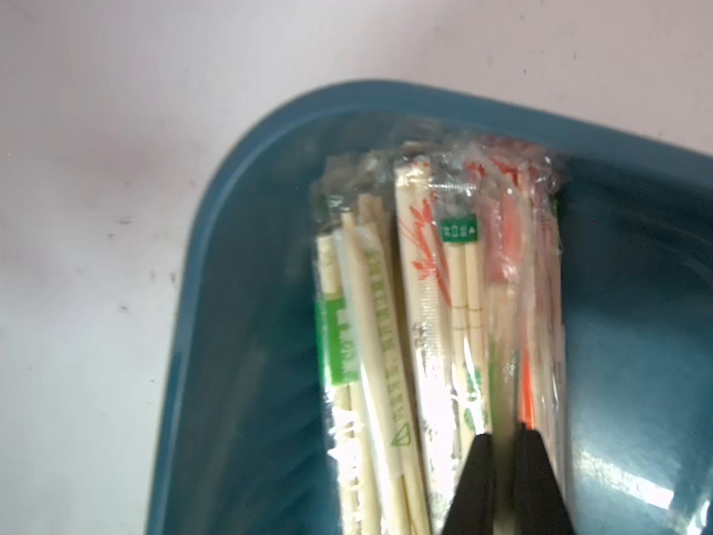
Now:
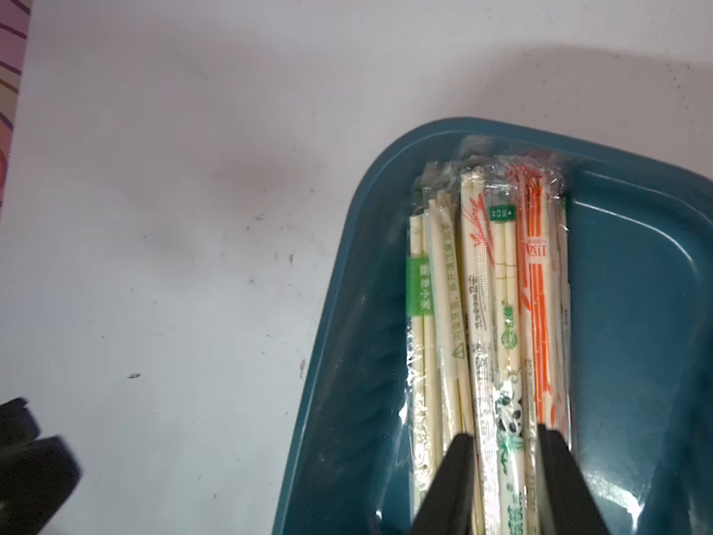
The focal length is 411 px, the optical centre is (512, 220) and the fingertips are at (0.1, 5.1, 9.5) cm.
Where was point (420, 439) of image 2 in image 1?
out of view
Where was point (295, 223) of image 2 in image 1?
[174, 230]
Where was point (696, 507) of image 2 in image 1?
out of view
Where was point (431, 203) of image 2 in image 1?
[345, 219]
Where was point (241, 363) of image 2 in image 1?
[119, 414]
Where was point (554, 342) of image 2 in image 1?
[543, 417]
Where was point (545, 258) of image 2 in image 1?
[527, 298]
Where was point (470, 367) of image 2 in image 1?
[420, 458]
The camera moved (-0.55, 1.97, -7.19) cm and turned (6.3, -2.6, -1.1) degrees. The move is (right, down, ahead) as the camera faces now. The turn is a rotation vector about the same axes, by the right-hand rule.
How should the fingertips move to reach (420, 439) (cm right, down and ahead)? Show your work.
In image 1: out of view, so can't triangulate
Estimated depth ≈ 20.6 cm
Right of the camera ≈ -4.6 cm
Down from the camera ≈ 10.2 cm
Offset = (right, down, depth) − fingertips = (-4.6, 10.2, 20.6) − (0.1, 5.1, 9.5) = (-4.7, 5.1, 11.1) cm
Between the fingers? no
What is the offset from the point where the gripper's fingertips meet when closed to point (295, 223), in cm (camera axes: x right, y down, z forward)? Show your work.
In image 1: (174, 230)
Lens distortion: small
With the camera's turn undone = (174, 230) rotated by (-6.3, 2.6, 1.1) degrees = (201, 268)
Parallax in x = 201 − 295 = -94 px
Pixels from centre = 201 − 512 = -311 px
Depth = (focal length × move right − pixels from centre × move ahead) / parallax = (411 × (-0.55) − (-311) × (-7.19)) / (-94) = (-226.05 − 2236.09) / (-94) = -2462.14 / (-94) = 26.2 cm
Right of the camera = (x − centre x) × depth / focal length = (295 − 512) × 26.2 / 411 = -13.8 cm
Down from the camera = (y − centre y) × depth / focal length = (223 − 220) × 26.2 / 411 = 0.2 cm
Offset = (right, down, depth) − fingertips = (-13.8, 0.2, 26.2) − (0.1, 5.1, 9.5) = (-13.9, -4.9, 16.7) cm
Between the fingers? no
